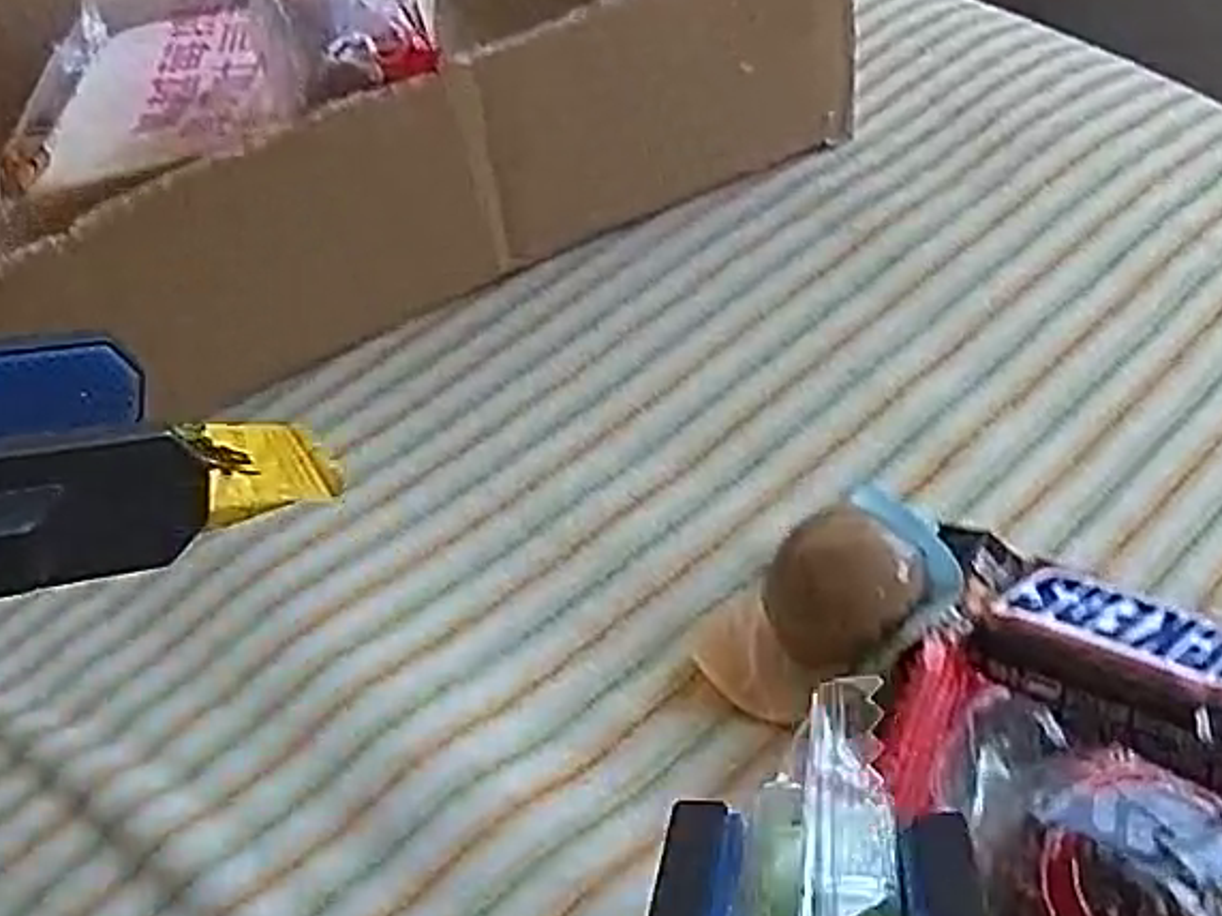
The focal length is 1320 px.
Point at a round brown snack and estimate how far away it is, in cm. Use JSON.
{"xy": [846, 578], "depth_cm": 21.0}
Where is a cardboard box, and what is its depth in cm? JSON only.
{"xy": [643, 7], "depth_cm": 26.0}
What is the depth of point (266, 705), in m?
0.217
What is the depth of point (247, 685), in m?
0.220
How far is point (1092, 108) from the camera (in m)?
0.330
